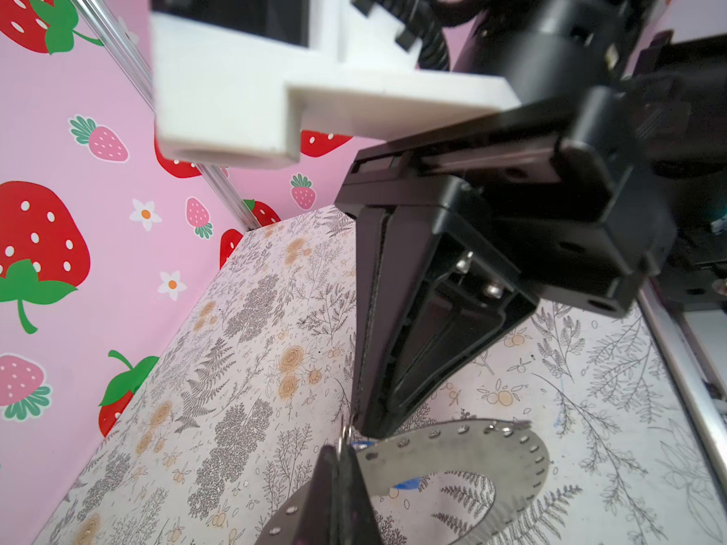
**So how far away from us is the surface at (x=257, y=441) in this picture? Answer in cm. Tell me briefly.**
The surface at (x=257, y=441) is at a depth of 34.1 cm.

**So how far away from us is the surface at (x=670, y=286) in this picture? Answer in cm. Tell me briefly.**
The surface at (x=670, y=286) is at a depth of 27.5 cm.

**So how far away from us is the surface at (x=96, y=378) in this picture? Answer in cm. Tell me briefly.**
The surface at (x=96, y=378) is at a depth of 49.3 cm.

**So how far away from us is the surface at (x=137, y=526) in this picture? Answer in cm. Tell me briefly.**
The surface at (x=137, y=526) is at a depth of 32.4 cm.

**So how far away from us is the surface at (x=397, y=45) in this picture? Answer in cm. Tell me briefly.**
The surface at (x=397, y=45) is at a depth of 9.1 cm.

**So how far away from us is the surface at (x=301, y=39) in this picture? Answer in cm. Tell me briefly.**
The surface at (x=301, y=39) is at a depth of 6.3 cm.

